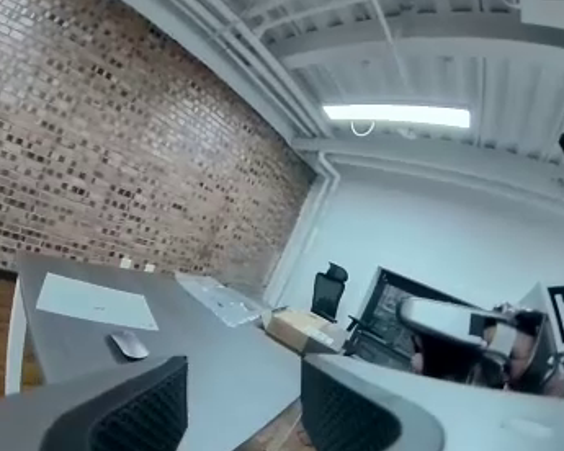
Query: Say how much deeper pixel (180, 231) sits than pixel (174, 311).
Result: 157 cm
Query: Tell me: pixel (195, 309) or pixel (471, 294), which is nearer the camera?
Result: Pixel (195, 309)
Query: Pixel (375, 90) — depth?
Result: 250 cm
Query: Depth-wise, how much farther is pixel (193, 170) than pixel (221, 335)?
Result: 153 cm
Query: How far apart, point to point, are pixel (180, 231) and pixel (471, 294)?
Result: 323 cm
